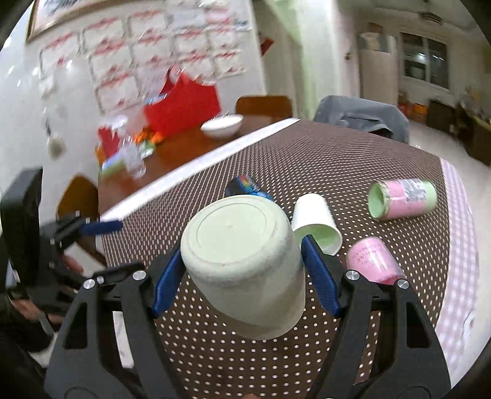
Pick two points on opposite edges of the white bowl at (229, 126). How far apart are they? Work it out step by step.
Physical span ≈ 15.5 cm
Opposite edges: (201, 130), (241, 124)
Span in pixels = √((241 - 201)² + (130 - 124)²) = 40 px
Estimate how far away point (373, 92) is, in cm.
260.4
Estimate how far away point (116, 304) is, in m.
0.058
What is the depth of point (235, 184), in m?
0.315
